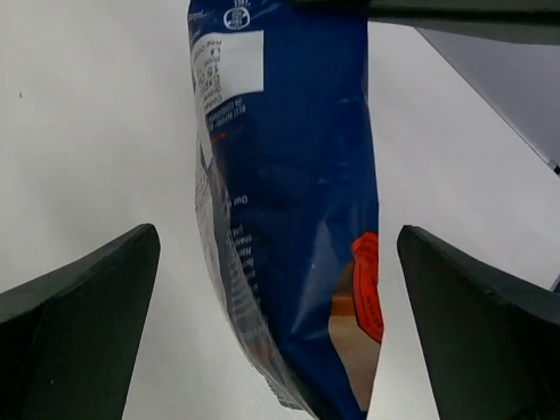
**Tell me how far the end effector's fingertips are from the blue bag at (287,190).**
4.1 cm

